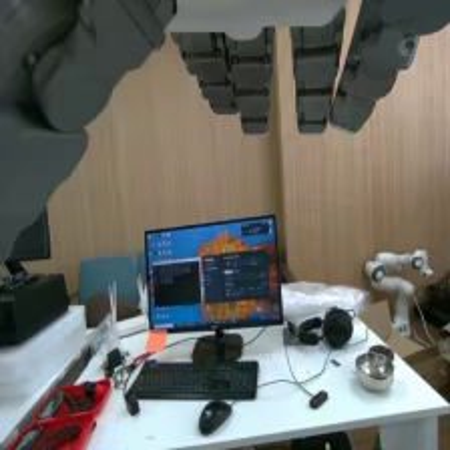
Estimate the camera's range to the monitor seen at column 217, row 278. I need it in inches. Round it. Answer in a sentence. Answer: Along the camera's viewing axis, the monitor seen at column 217, row 278 is 44 in out.
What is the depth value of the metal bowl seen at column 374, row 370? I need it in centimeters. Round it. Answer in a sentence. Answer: Relative to the camera, the metal bowl seen at column 374, row 370 sits at a depth of 84 cm.
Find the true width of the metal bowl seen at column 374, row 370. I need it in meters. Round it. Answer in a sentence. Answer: The width of the metal bowl seen at column 374, row 370 is 0.11 m.
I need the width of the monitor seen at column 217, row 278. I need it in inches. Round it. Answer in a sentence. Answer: The estimated width of the monitor seen at column 217, row 278 is 21 in.
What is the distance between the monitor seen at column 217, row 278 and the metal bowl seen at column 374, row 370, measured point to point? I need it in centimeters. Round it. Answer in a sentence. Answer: The monitor seen at column 217, row 278 and the metal bowl seen at column 374, row 370 sit about 59 cm from each other.
